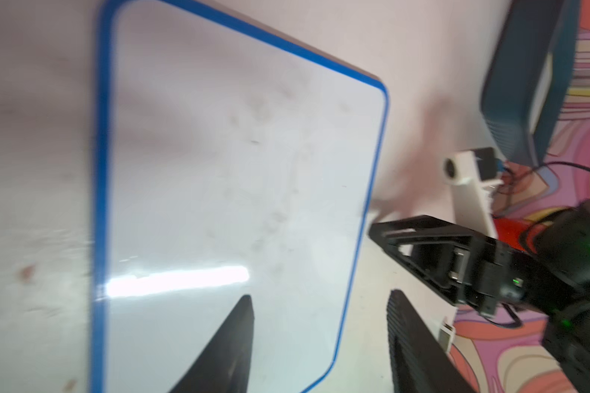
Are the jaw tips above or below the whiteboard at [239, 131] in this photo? Below.
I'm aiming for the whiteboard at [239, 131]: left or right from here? Left.
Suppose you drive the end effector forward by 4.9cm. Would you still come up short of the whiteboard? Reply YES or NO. YES.
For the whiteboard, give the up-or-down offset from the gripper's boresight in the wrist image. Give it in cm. Up: 3.8cm.
